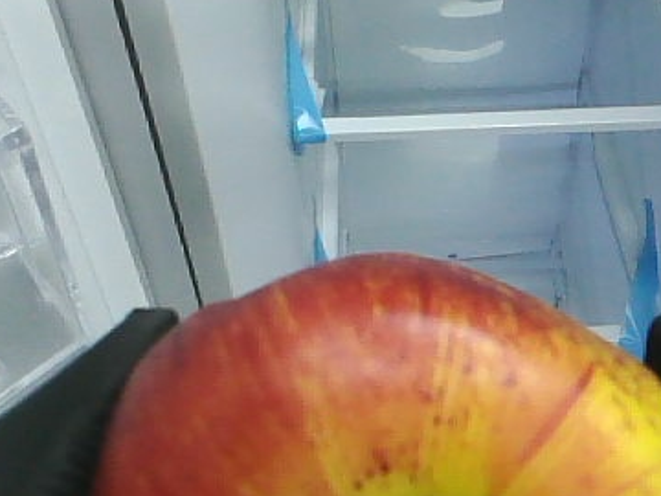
**Range to the open fridge near [474, 15]? Answer in inches. Just the number.**
40.1

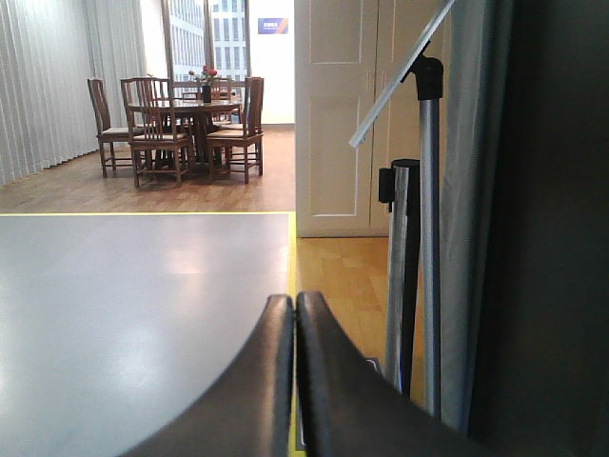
**Range to the slanted bar near [428, 239]? Answer in inches. Just the number.**
26.9

